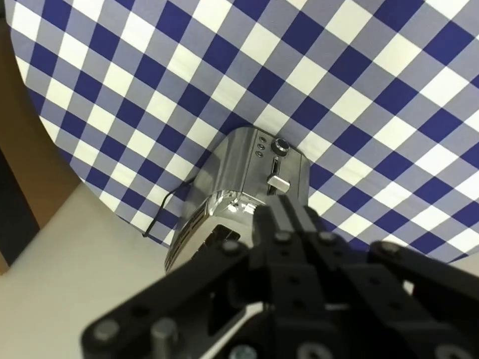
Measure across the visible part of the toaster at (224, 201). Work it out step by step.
Real size ≈ 24.0 cm
Edges: (171, 244), (293, 148)
Apparent size = √((293 − 171)² + (244 − 148)²) = 155 px
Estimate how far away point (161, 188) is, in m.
0.710
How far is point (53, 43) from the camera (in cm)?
58.4
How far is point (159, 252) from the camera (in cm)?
110.5
